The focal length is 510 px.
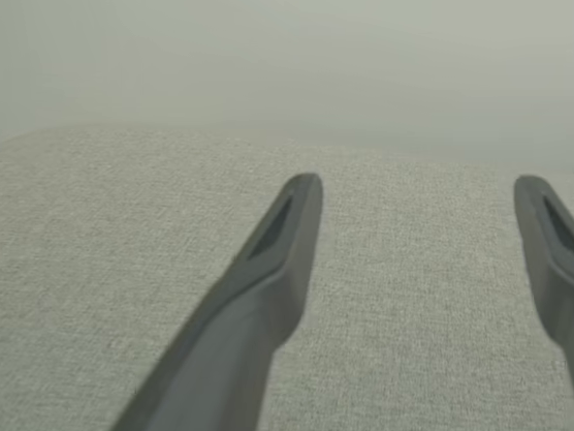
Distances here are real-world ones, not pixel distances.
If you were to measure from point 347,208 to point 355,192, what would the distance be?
0.89 inches

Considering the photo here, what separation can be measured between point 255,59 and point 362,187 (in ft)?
1.413

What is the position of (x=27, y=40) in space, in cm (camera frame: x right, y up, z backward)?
(-37.7, 26.4, -85.2)

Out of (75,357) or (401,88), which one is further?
(401,88)

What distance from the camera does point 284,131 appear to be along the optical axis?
0.791 m

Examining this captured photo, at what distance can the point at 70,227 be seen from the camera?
35.5 centimetres

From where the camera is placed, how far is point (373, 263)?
30.3cm

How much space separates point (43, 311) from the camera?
293 millimetres

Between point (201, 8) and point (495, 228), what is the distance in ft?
1.838

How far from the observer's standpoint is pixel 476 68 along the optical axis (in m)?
0.647

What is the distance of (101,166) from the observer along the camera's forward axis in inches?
16.61

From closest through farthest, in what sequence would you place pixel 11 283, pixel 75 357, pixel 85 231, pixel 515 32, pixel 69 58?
pixel 75 357, pixel 11 283, pixel 85 231, pixel 515 32, pixel 69 58

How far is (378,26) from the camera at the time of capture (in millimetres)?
660

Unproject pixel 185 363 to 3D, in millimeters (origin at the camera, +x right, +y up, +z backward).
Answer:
(-12, -19, -74)

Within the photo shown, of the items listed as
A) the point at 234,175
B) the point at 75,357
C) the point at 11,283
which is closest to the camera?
the point at 75,357

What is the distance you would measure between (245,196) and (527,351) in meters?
0.213

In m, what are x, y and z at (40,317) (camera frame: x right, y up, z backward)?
(-0.114, -0.047, -0.290)

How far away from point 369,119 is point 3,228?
0.494 m

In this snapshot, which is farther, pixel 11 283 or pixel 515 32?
pixel 515 32

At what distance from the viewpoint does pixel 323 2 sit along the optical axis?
0.668m

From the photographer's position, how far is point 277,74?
748 millimetres

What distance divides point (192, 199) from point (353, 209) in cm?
10.7

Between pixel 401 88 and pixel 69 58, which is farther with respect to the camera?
pixel 69 58
